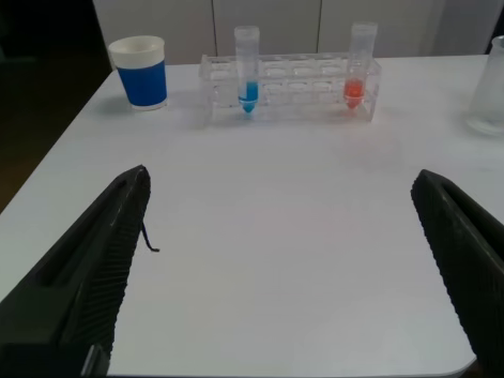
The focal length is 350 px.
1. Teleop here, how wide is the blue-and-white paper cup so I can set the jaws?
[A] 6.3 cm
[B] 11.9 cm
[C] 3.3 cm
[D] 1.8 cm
[A]
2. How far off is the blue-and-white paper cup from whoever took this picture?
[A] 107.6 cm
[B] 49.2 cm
[B]
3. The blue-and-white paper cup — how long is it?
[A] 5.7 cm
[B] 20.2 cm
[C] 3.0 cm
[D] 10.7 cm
[D]
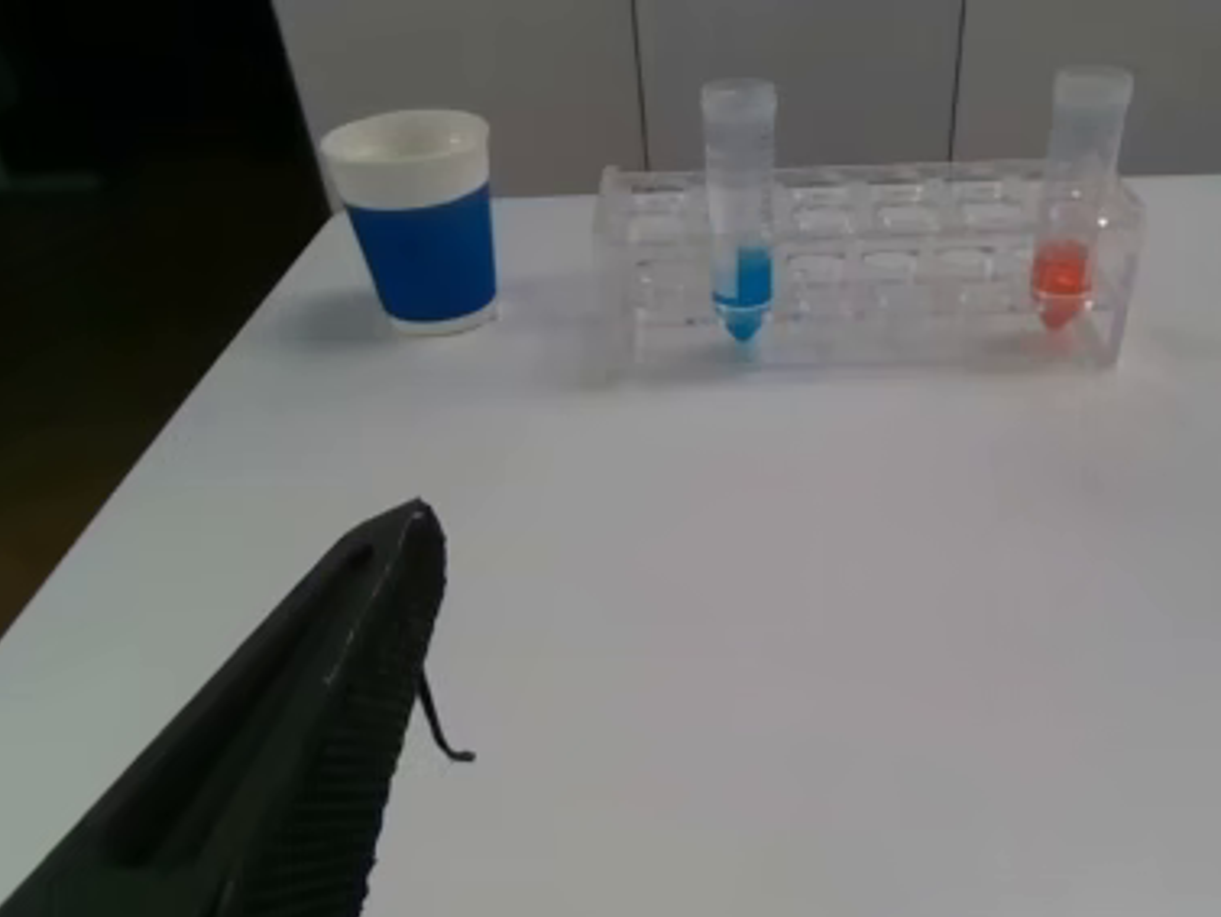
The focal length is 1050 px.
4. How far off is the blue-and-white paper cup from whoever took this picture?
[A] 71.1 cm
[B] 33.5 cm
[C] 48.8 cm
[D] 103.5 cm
[C]
